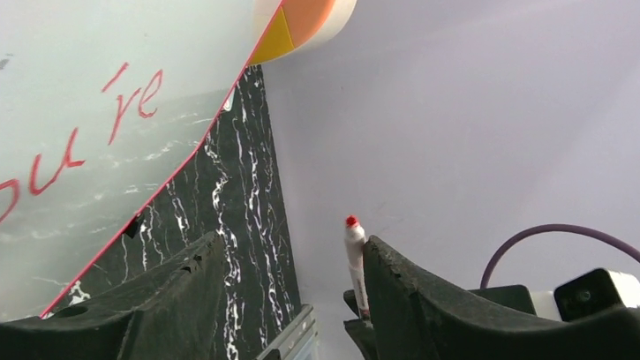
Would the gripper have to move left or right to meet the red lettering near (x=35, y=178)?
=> left
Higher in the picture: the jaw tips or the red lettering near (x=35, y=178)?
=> the red lettering near (x=35, y=178)
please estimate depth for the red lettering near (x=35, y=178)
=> 13.9 cm
